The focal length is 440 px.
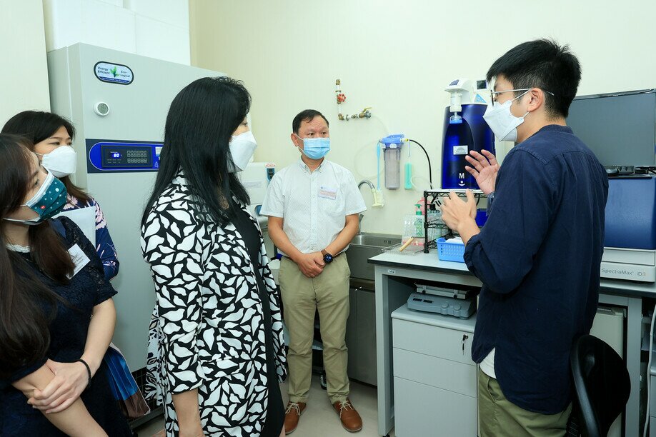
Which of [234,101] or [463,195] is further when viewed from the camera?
[463,195]

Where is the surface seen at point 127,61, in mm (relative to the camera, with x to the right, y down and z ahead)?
(-975, -763, 2156)

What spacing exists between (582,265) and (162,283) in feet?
3.43

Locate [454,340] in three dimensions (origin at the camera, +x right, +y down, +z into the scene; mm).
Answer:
(579, 557, 2025)

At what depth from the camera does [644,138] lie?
6.05 feet

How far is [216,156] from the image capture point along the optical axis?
3.67 ft

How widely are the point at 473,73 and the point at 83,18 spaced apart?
208 cm

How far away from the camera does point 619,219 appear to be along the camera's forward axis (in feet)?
5.53

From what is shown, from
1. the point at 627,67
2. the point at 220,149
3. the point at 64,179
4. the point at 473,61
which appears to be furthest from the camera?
the point at 473,61

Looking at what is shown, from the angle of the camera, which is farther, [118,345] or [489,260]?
[118,345]

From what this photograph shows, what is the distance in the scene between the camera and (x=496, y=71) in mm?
1289

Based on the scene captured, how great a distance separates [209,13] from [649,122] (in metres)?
3.37

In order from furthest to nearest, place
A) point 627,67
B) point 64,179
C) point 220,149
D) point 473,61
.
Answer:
point 473,61, point 627,67, point 64,179, point 220,149

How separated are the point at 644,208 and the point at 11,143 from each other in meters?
2.04

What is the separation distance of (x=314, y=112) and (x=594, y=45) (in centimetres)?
146

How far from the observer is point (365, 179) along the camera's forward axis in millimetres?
3018

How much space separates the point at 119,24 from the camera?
93.4 inches

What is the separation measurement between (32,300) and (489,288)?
1.17 meters

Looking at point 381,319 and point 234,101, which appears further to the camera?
point 381,319

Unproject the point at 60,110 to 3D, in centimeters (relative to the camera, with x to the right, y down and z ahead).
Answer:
(-127, -51, 210)

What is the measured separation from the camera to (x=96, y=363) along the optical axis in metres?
1.25

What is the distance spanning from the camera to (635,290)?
5.24ft

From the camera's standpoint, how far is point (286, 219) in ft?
8.24
